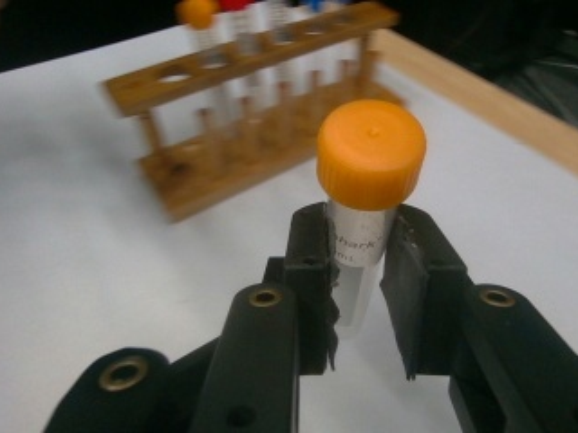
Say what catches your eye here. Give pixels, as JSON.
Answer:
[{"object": "clear tube", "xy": [356, 262]}]

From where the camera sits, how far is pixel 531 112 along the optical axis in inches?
16.03

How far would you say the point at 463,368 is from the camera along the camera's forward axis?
7.3cm

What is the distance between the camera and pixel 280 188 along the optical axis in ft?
1.037

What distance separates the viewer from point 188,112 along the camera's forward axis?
0.385 metres

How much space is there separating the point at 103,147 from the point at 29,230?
9.5cm

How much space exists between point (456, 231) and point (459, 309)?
23.0 cm

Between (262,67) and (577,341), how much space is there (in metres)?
0.275

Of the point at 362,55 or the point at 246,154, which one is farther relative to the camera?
the point at 362,55

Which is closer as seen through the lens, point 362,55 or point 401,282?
point 401,282

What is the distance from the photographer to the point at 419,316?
0.245 feet

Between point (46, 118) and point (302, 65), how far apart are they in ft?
0.853

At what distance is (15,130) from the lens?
0.373 metres

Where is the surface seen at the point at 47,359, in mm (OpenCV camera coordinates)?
(-137, 82, 234)

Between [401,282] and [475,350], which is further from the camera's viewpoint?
[401,282]

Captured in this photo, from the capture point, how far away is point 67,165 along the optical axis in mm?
342

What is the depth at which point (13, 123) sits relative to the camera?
14.96 inches

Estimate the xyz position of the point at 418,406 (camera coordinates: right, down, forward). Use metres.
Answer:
(0.070, 0.103, 0.207)
